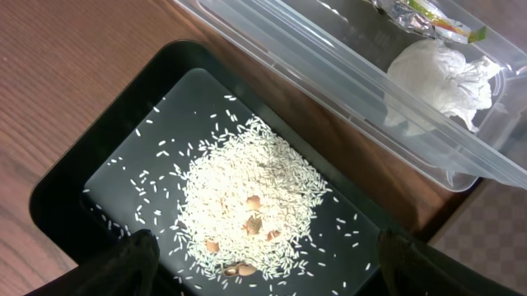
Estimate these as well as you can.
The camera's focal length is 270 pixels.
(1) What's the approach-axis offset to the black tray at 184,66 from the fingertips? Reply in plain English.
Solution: Depth-wise, along the approach, the black tray at 184,66 lies in front of the fingers by 6.8 inches.
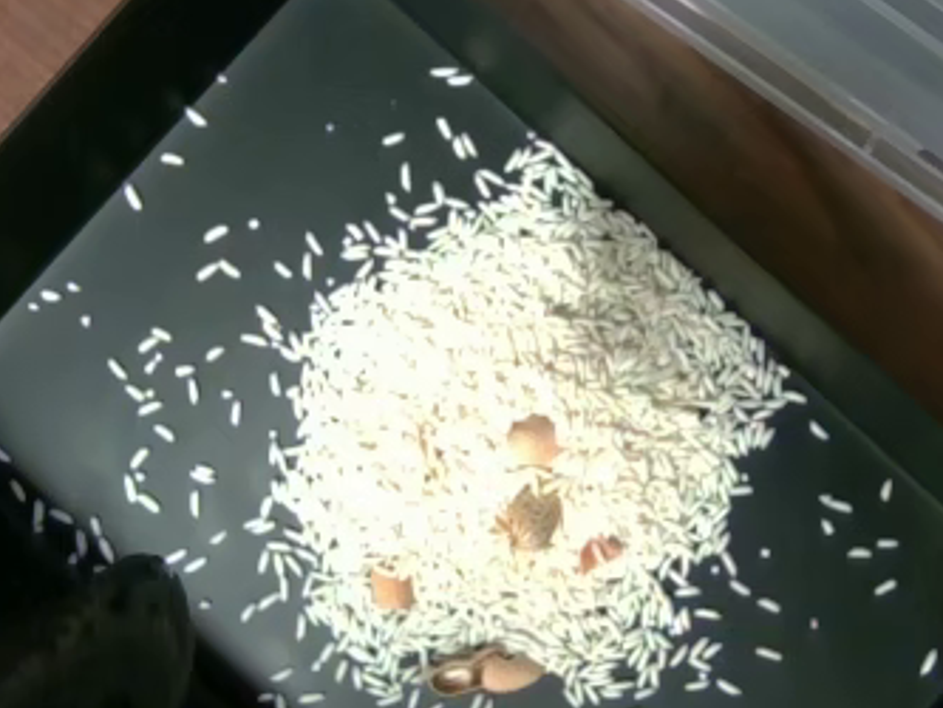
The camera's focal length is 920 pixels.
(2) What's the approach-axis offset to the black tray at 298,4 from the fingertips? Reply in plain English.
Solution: Depth-wise, along the approach, the black tray at 298,4 lies in front of the fingers by 6.9 inches.
